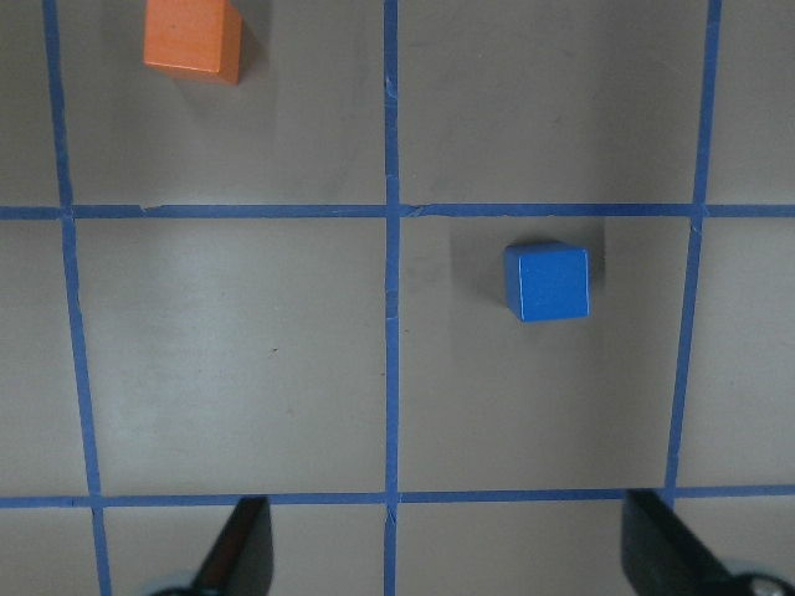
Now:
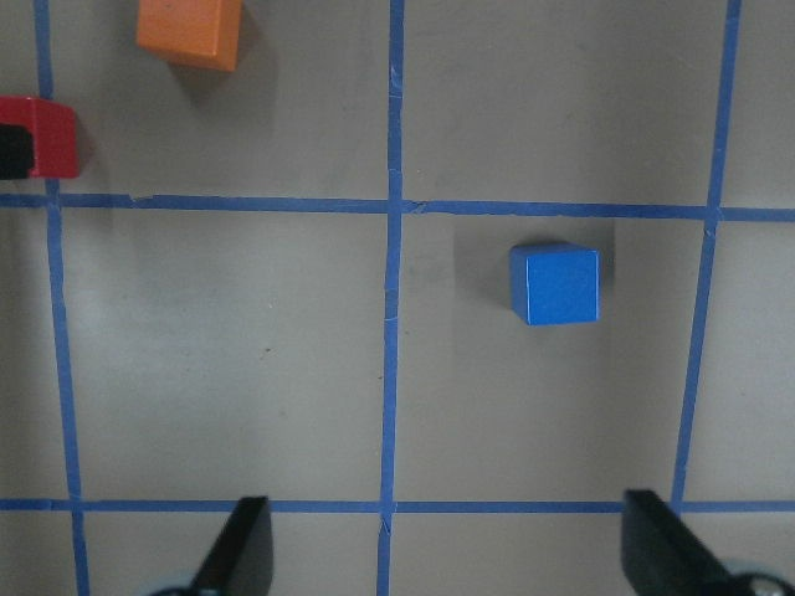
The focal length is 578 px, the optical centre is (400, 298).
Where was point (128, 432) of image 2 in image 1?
[143, 431]
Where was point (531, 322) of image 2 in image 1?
[524, 318]
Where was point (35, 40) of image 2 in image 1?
[46, 59]
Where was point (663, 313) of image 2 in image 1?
[653, 307]
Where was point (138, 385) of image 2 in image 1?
[152, 386]
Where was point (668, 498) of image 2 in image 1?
[663, 484]
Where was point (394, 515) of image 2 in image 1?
[399, 505]
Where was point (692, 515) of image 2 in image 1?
[686, 501]
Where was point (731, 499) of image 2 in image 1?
[722, 484]
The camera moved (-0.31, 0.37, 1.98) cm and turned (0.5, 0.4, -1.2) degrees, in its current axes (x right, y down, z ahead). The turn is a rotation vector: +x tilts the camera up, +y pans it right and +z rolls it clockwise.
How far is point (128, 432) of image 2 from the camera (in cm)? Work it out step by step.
Match in image 1: (143, 431)
Lens distortion: small
Without the rotation = (143, 431) rotated by (-0.5, -0.4, 1.2) degrees = (135, 431)
Shift in x = 135 - 128 = 7 px, too small to triangulate
Depth ≈ 44.9 cm
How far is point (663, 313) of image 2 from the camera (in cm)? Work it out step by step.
Match in image 1: (653, 307)
Lens distortion: small
Without the rotation = (653, 307) rotated by (-0.5, -0.4, 1.2) degrees = (648, 317)
Shift in x = 648 - 663 = -15 px
Pixels from centre = 648 - 400 = 248 px
Depth = (focal length · move right - pixels from centre · move ahead) / shift = (578 · (-0.31) - 248 · 1.98) / (-15) = (-179.18 - 491.04) / (-15) = -670.22 / (-15) = 44.7 cm
